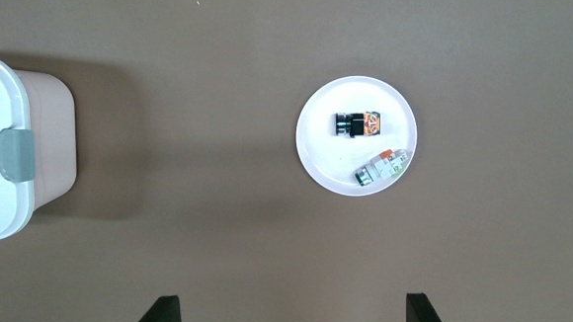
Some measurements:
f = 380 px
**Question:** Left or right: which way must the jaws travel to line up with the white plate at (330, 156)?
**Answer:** right

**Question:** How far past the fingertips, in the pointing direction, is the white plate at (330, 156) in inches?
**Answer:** 18

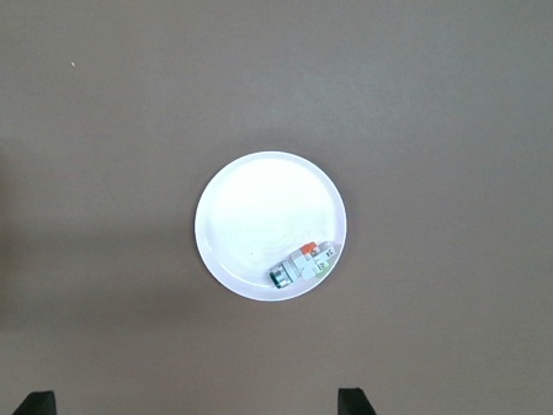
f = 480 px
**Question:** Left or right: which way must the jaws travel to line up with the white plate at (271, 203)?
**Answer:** right

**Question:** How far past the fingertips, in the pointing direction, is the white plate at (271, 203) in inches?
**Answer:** 17

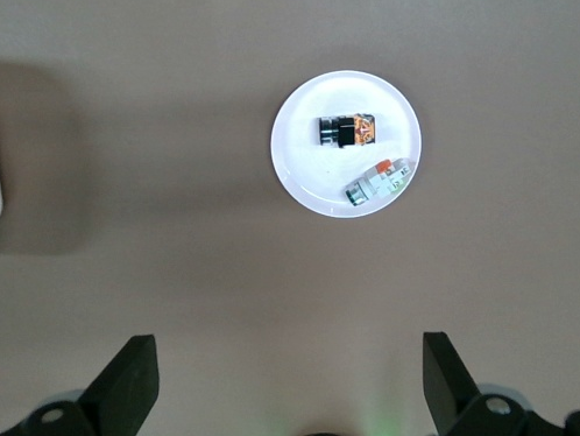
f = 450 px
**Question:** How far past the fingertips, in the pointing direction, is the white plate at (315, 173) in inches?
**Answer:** 17

